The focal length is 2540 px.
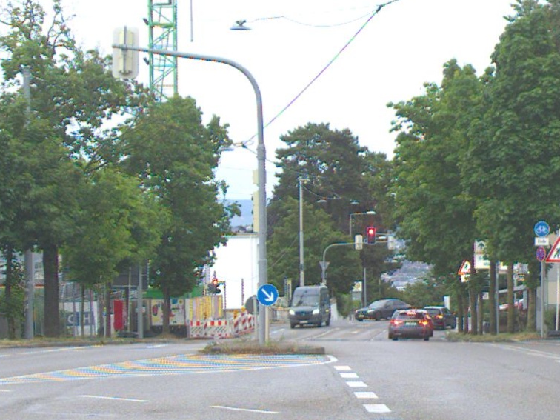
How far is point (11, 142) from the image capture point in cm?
7336

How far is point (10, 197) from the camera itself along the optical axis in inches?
2899

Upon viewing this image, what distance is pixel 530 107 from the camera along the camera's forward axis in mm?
72134

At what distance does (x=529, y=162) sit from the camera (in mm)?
72463

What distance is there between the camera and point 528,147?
71.4 meters
